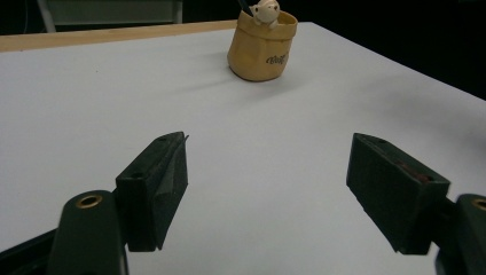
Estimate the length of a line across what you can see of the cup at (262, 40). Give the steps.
Physical size ≈ 7.5 cm
Edges: (234, 34), (290, 46)
Apparent size = √((290 − 234)² + (46 − 34)²) = 57 px
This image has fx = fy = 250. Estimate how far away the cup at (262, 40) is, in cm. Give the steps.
Distance from the camera = focal length × physical size / apparent size = 250 × 7.5 / 57 = 32.9 cm
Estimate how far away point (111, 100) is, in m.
0.256
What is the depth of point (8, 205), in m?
0.157
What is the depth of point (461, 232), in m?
0.060
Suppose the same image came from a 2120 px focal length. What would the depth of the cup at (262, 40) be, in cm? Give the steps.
Distance from the camera = focal length × physical size / apparent size = 2120 × 7.5 / 57 = 278.9 cm
